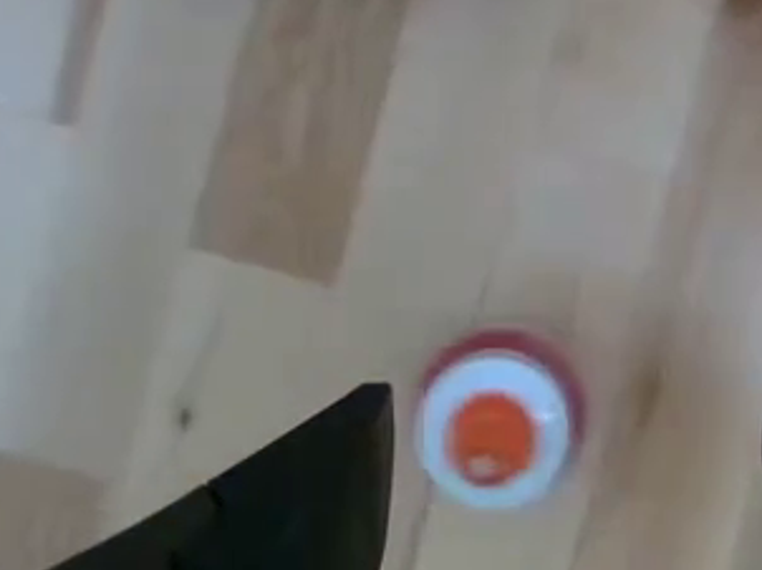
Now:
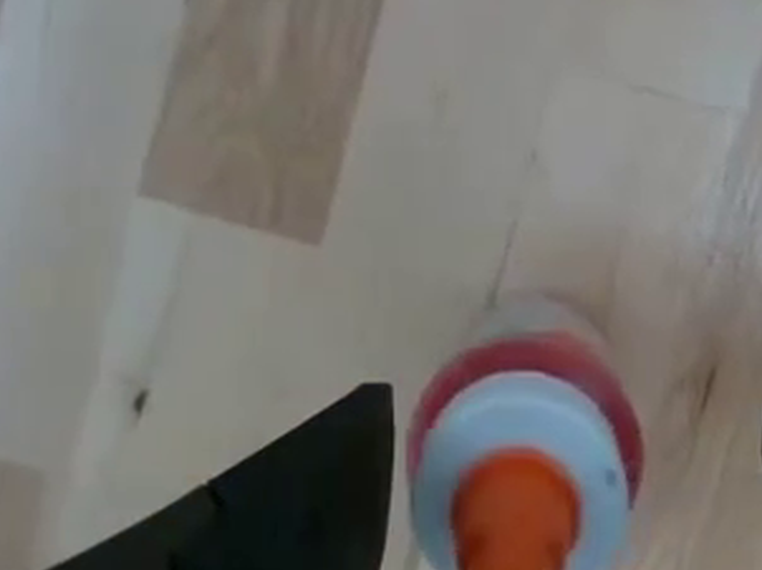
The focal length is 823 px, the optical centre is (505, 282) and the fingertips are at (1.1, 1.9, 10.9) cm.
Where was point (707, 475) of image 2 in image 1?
[653, 470]
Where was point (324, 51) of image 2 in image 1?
[339, 131]
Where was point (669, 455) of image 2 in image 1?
[622, 453]
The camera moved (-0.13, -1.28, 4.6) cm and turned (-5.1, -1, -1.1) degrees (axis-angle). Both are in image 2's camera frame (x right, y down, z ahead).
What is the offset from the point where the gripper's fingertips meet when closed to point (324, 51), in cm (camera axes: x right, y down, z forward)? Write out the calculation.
Same point in image 1: (339, 131)
Lens distortion: small
With the camera's turn undone = (339, 131) rotated by (5.1, 1, 1.1) degrees = (354, 51)
Parallax in x = 354 − 324 = 30 px
Pixels from centre = 354 − 505 = -151 px
Depth = (focal length × move right − pixels from centre × move ahead) / parallax = (823 × (-0.13) − (-151) × 4.6) / 30 = (-106.99 − (-694.6)) / 30 = 587.61 / 30 = 19.6 cm
Right of the camera = (x − centre x) × depth / focal length = (324 − 505) × 19.6 / 823 = -4.3 cm
Down from the camera = (y − centre y) × depth / focal length = (51 − 282) × 19.6 / 823 = -5.5 cm
Offset = (right, down, depth) − fingertips = (-4.3, -5.5, 19.6) − (1.1, 1.9, 10.9) = (-5.4, -7.4, 8.7) cm
Would the fingertips close on that exact spot? no
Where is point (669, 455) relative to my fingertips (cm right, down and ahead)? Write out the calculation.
Same point in image 1: (622, 453)
Lens distortion: small
With the camera's turn undone = (622, 453) rotated by (5.1, 1, 1.1) degrees = (632, 380)
Parallax in y = 380 − 455 = -75 px
Pixels from centre = 380 − 282 = 98 px
Depth = (focal length × move down − pixels from centre × move ahead) / parallax = (823 × (-1.28) − 98 × 4.6) / (-75) = (-1053.44 − 450.8) / (-75) = -1504.24 / (-75) = 20.1 cm
Right of the camera = (x − centre x) × depth / focal length = (669 − 505) × 20.1 / 823 = 4.0 cm
Down from the camera = (y − centre y) × depth / focal length = (455 − 282) × 20.1 / 823 = 4.2 cm
Offset = (right, down, depth) − fingertips = (4.0, 4.2, 20.1) − (1.1, 1.9, 10.9) = (2.9, 2.3, 9.2) cm
Would the fingertips close on that exact spot? no
